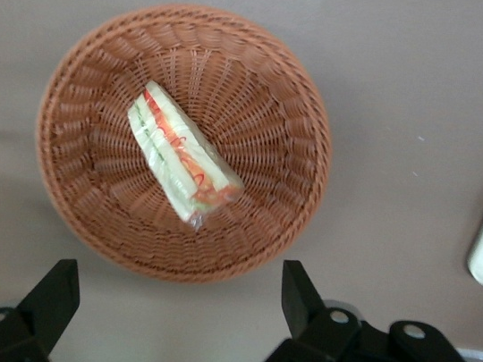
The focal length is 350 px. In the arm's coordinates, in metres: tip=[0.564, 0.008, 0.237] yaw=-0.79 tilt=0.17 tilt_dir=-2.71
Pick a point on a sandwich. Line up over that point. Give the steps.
Sandwich: at (182, 156)
Spot straight below the gripper: (202, 165)
Error right in the picture ≈ -0.018 m
Error up in the picture ≈ 0.003 m
Picture right, in the arm's axes = (cos(yaw), sin(yaw)) = (cos(-0.79), sin(-0.79)) = (0.704, -0.710)
Picture up, in the arm's axes = (-sin(yaw), cos(yaw)) = (0.710, 0.704)
Move = error right × picture right + error up × picture up = -0.018 × (0.704, -0.710) + 0.003 × (0.710, 0.704) = (-0.011, 0.015) m
Goal = tip + move = (0.564, 0.008) + (-0.011, 0.015) = (0.553, 0.023) m
Length of the move = √((-0.011)² + 0.015²) = 0.019 m
Lined up before the move (within 0.02 m)? 0.019 < 0.02, so yes
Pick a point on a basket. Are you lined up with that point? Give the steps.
Basket: at (100, 229)
Spot straight below the gripper: (202, 165)
Error right in the picture ≈ -0.123 m
Error up in the picture ≈ -0.105 m
Picture right, in the arm's axes = (cos(yaw), sin(yaw)) = (cos(-0.79), sin(-0.79)) = (0.704, -0.710)
Picture up, in the arm's axes = (-sin(yaw), cos(yaw)) = (0.710, 0.704)
Move = error right × picture right + error up × picture up = -0.123 × (0.704, -0.710) + (-0.105) × (0.710, 0.704) = (-0.161, 0.013) m
Goal = tip + move = (0.564, 0.008) + (-0.161, 0.013) = (0.403, 0.021) m
Length of the move = √((-0.161)² + 0.013²) = 0.162 m
Lined up (within 0.02 m)? 0.162 ≥ 0.02, so no
